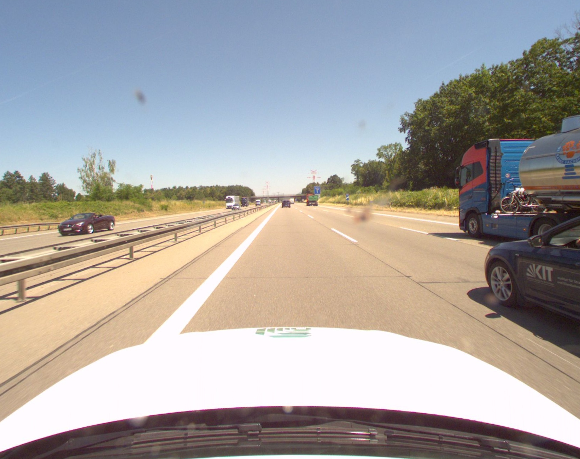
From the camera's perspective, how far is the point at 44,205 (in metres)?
37.8

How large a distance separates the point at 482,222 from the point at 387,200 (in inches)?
1598

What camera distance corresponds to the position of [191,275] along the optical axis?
7.13 m

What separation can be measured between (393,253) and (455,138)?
44681mm

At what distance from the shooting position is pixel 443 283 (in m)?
6.29

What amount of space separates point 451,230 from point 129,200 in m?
57.4

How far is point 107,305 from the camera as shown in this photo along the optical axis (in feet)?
16.9

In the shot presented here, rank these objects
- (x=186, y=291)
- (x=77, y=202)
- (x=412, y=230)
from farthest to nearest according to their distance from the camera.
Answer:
(x=77, y=202) > (x=412, y=230) > (x=186, y=291)

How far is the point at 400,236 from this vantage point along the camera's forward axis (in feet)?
46.5

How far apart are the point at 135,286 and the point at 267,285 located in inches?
95.7

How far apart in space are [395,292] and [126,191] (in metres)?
64.0

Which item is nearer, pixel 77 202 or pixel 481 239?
pixel 481 239

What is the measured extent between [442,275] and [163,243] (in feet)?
32.9

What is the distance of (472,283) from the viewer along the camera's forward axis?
6.30 metres

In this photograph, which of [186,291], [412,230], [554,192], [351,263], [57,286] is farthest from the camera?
[412,230]

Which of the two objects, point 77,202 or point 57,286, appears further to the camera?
point 77,202

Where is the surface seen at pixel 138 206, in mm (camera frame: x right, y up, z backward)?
(-26851, 4145, -59563)

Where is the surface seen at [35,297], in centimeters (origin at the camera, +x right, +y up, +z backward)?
(-427, -111, -573)

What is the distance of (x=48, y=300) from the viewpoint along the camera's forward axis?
220 inches

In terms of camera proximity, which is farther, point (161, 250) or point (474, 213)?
point (474, 213)

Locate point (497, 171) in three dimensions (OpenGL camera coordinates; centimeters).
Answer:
(715, 201, -1197)

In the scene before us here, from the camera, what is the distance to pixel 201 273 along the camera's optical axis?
7456 millimetres

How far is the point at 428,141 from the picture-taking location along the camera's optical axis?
5439cm
